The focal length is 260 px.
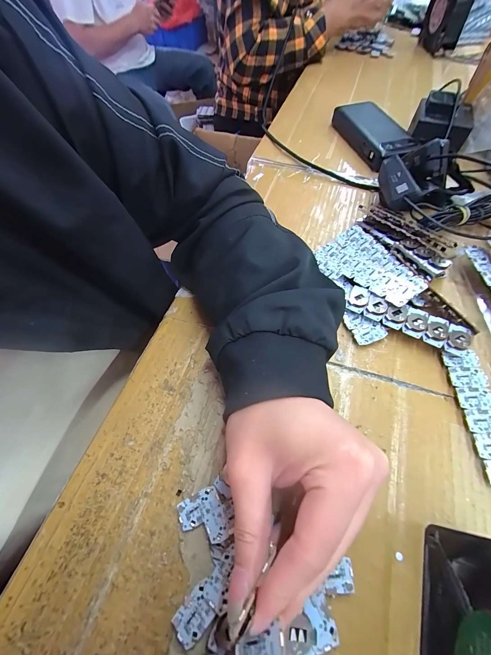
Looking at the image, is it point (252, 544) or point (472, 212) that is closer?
point (252, 544)

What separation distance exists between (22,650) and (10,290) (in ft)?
0.700

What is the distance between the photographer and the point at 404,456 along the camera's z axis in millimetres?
198

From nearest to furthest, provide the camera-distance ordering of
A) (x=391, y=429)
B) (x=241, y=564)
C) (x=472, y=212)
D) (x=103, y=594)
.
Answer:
(x=241, y=564) → (x=103, y=594) → (x=391, y=429) → (x=472, y=212)

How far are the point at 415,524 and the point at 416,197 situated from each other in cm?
31.8

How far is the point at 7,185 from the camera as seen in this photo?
0.436 feet

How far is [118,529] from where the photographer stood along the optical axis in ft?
0.591

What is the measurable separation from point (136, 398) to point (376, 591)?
21.2cm

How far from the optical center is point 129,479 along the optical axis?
0.195 meters

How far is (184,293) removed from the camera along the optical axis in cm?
28.4

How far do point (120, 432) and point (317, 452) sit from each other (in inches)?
6.49

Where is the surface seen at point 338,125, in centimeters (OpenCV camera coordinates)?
(16.1, -34.9, 44.8)

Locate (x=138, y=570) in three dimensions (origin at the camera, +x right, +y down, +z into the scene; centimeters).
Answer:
(-7.0, 15.8, 16.9)

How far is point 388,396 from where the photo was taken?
0.723 feet

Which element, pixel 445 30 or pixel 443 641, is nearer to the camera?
pixel 443 641

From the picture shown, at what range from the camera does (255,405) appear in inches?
5.76

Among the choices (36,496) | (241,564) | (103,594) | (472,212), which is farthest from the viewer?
(472,212)

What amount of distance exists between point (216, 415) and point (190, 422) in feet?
0.072

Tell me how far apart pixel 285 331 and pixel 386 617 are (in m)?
0.180

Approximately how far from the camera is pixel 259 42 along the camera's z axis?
57.0cm

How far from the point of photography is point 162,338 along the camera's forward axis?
0.837 feet

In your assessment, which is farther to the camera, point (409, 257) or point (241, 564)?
point (409, 257)

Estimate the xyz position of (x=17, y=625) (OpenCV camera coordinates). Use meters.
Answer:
(-0.138, 0.181, 0.157)
